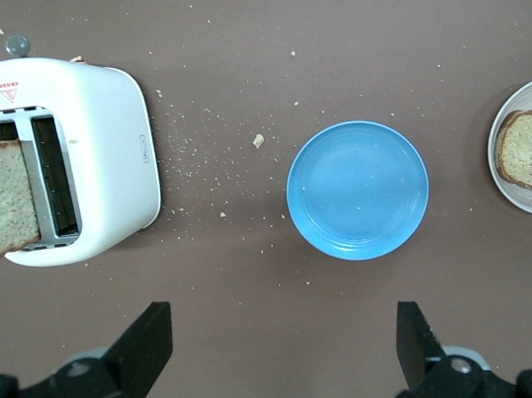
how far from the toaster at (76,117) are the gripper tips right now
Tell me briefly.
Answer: It's 0.338 metres.
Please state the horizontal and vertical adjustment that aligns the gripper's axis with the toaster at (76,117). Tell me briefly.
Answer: Go 0.228 metres left and 0.092 metres up.
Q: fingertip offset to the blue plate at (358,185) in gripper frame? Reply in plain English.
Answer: 0.079 metres right, 0.000 metres up and 0.386 metres forward, relative to the hand.
